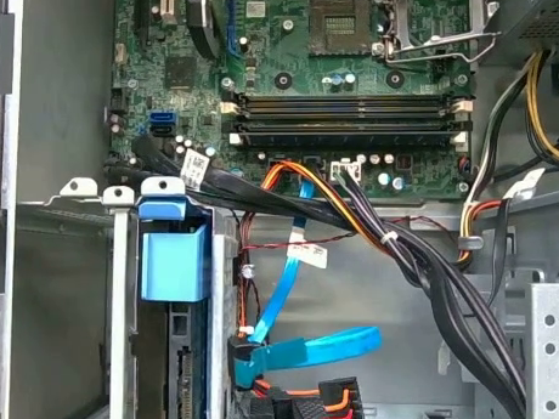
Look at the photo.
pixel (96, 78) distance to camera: 304 mm
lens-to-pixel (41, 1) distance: 225 mm
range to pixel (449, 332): 216 mm
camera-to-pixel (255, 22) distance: 338 mm
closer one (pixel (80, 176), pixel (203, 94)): pixel (80, 176)
